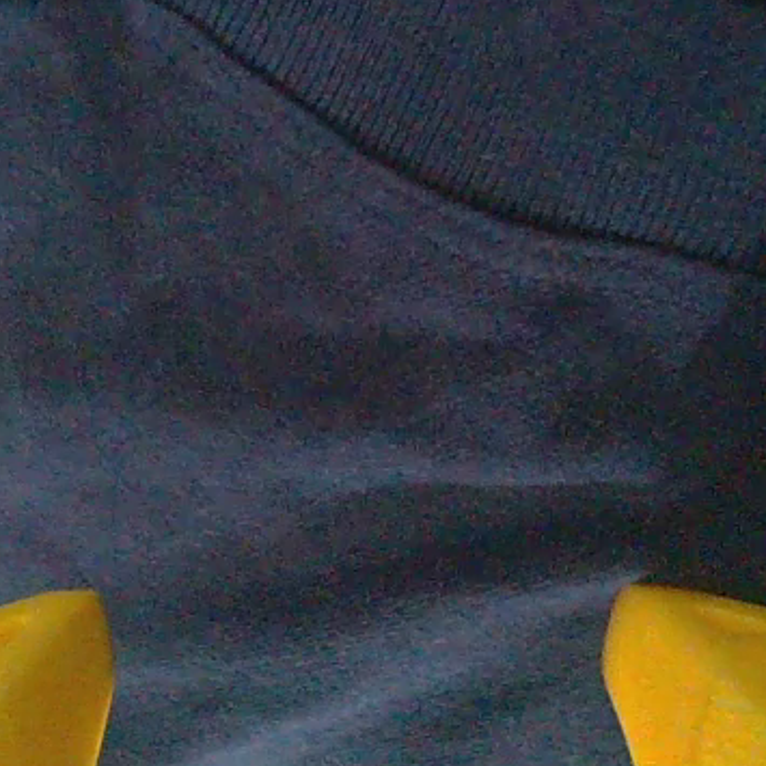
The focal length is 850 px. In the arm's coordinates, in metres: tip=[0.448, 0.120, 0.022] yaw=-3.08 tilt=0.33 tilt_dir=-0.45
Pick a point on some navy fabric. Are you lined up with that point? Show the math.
Navy fabric: pixel (203, 372)
Where the gripper would land: (375, 606)
Error right in the picture ~ -0.019 m
Error up in the picture ~ 0.027 m
Picture right, in the arm's axes = (cos(yaw), sin(yaw)) = (cos(-3.08), sin(-3.08)) = (-0.998, -0.062)
Picture up, in the arm's axes = (-sin(yaw), cos(yaw)) = (0.062, -0.998)
Move = error right * picture right + error up * picture up = -0.019 * (-0.998, -0.062) + 0.027 * (0.062, -0.998) = (0.021, -0.026) m
Target = tip + move = (0.448, 0.120) + (0.021, -0.026) = (0.469, 0.094) m
Length of the move = sqrt(0.021**2 + (-0.026)**2) = 0.033 m
Lined up (within 0.02 m)? 0.033 >= 0.02, so no
